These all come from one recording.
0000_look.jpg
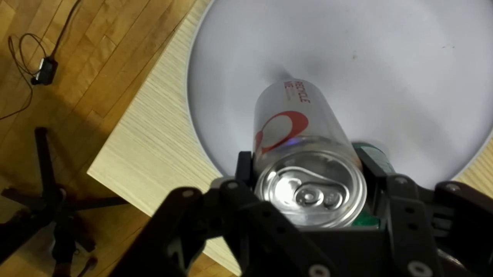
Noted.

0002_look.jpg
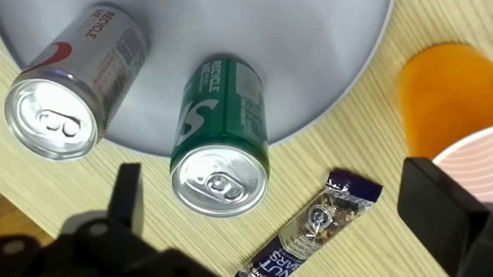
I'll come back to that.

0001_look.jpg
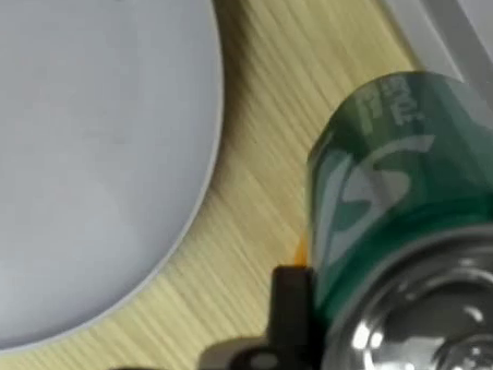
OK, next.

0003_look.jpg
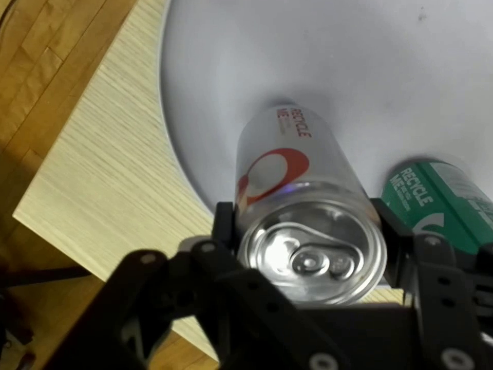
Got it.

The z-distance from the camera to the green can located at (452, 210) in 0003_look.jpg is 18.3 centimetres.
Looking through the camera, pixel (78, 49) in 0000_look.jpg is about 106.8 centimetres away.
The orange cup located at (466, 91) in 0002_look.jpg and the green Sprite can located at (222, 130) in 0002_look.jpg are 13.2 centimetres apart.
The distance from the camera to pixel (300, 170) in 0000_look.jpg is 13.6 centimetres.
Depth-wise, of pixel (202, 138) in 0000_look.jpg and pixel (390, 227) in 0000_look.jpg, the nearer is pixel (390, 227) in 0000_look.jpg.
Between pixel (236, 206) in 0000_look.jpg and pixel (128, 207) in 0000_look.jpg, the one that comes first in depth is pixel (236, 206) in 0000_look.jpg.
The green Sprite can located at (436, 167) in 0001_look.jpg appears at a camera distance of 15.1 centimetres.
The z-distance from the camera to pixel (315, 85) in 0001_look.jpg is 30.1 centimetres.
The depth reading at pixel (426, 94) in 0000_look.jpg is 23.9 centimetres.
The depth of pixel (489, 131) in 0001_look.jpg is 17.2 centimetres.
